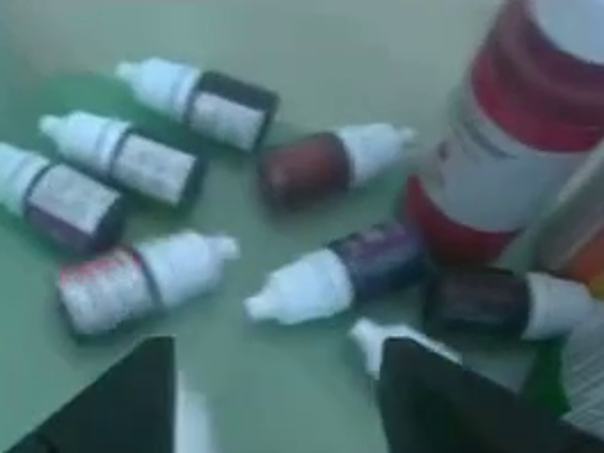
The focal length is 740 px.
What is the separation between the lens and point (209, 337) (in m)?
0.195

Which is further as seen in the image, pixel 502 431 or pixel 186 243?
pixel 186 243

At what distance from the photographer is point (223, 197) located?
0.216 meters

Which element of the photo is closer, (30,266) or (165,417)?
(165,417)

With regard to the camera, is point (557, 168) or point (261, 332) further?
point (261, 332)

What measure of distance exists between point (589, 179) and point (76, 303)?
13.0 cm

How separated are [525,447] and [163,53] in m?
0.179

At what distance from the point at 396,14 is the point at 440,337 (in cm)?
8.5

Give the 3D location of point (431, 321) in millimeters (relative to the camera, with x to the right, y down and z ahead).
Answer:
(33, 25, 199)

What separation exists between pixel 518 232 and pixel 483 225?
0.039 feet

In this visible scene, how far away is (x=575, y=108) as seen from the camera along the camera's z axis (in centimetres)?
15.8

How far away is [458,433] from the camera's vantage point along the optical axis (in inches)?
3.21

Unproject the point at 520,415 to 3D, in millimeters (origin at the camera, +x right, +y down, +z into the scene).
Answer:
(23, 20, 82)

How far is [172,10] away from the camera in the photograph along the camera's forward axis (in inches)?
8.31

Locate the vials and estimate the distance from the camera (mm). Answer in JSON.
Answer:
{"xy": [122, 159], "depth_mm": 197}

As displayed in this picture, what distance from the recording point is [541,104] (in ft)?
0.526

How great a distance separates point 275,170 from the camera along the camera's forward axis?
0.204 meters

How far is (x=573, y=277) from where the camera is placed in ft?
0.689
